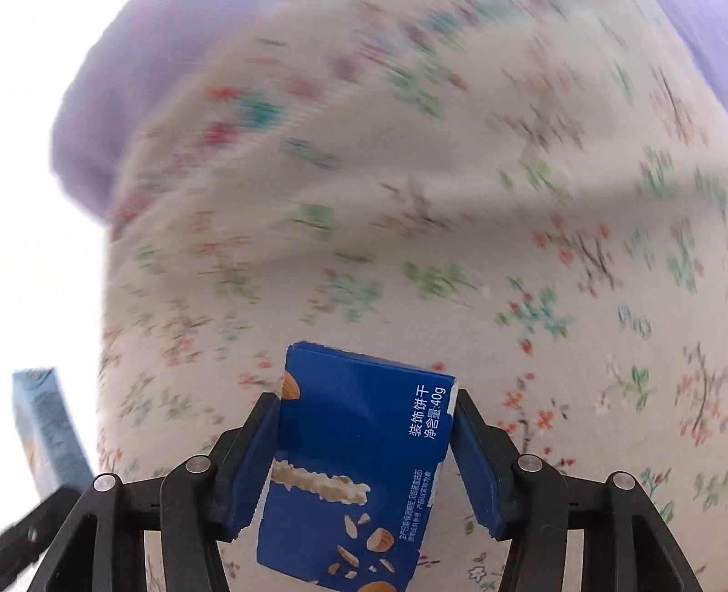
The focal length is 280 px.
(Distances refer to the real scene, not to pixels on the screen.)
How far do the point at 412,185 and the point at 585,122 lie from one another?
10.8cm

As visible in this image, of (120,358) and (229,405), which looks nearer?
(229,405)

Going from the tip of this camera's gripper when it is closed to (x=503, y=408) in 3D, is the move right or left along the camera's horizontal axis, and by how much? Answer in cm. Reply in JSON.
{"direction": "right", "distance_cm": 7.0}

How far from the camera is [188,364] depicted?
8.29 inches

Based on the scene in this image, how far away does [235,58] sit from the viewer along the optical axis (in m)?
0.09

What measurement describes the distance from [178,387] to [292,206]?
175 mm

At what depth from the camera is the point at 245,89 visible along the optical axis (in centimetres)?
10.4

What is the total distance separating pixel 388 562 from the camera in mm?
75

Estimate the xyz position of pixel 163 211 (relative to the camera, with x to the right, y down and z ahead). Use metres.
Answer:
(-0.127, -0.059, 0.159)

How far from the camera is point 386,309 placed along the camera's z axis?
17.4 centimetres

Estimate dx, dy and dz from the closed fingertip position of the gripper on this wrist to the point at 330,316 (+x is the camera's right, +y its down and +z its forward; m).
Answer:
(-0.020, -0.028, 0.055)

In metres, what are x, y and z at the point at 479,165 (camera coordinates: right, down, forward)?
(0.055, -0.063, 0.122)

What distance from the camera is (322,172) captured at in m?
0.13

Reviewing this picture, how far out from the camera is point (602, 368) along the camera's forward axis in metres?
0.12

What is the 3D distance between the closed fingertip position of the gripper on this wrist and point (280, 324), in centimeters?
8.8

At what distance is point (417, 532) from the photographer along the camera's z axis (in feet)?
0.25

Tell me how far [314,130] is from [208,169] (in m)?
0.06

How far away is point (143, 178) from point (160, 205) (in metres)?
0.02

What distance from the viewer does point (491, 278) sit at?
0.524 ft

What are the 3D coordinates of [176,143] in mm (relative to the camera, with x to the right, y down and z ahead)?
(-99, -86, 125)

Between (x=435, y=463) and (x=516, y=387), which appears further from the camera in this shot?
(x=516, y=387)

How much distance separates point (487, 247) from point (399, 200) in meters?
0.07

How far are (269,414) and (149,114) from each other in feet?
0.58

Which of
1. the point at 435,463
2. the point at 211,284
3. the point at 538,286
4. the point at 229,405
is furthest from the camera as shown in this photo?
the point at 211,284

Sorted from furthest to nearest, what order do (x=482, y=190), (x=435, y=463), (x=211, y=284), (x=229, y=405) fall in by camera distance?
(x=211, y=284) → (x=229, y=405) → (x=482, y=190) → (x=435, y=463)

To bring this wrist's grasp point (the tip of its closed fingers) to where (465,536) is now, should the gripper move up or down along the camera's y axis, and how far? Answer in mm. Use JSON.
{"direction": "down", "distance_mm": 81}
